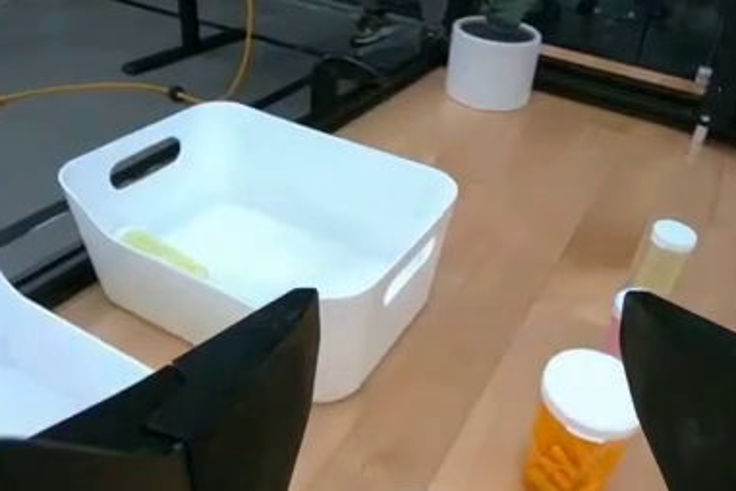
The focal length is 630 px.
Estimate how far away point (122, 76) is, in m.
2.74
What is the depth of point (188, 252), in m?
0.41
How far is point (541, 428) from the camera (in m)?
0.27
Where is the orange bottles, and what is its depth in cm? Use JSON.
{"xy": [582, 430], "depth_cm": 25.0}
